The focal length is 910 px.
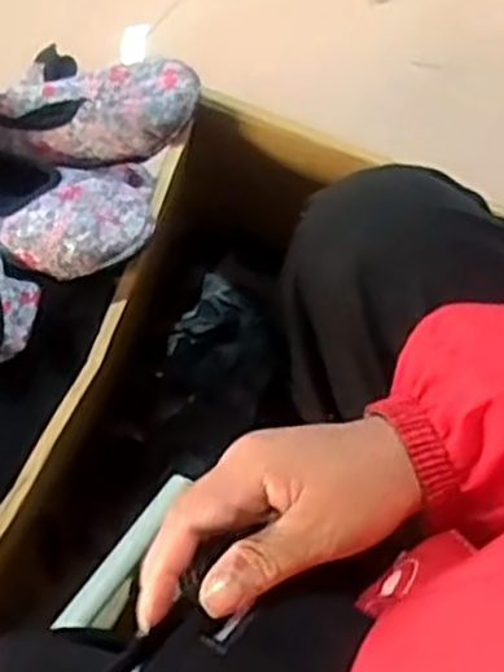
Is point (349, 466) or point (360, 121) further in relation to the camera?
point (360, 121)

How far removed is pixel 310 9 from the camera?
132.0 centimetres

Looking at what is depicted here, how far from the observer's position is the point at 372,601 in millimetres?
501

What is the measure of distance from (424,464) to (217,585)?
0.344 feet

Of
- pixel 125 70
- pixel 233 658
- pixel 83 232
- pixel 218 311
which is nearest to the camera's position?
pixel 233 658

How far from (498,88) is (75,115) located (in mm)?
784

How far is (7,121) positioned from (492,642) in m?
0.632

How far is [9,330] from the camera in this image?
678mm

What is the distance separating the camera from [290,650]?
1.223 feet

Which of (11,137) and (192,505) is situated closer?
(192,505)

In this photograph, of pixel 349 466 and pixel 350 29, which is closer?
pixel 349 466

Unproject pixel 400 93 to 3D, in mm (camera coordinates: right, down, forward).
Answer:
(220, -358, 1347)

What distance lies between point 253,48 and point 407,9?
0.236 m

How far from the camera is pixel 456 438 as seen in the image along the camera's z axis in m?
0.392

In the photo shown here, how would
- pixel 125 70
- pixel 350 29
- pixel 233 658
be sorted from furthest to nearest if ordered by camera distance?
pixel 350 29, pixel 125 70, pixel 233 658

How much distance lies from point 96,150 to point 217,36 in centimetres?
70.2

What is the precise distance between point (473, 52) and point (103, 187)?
30.97 inches

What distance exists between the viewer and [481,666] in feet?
0.962

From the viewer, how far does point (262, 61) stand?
1.375 meters

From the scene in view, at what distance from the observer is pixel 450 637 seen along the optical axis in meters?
0.323

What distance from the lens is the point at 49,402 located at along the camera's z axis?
72.0cm

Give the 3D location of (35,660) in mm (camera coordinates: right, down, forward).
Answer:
(-113, 170, 473)

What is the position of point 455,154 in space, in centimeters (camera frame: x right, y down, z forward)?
(30.9, -27.6, 138.7)
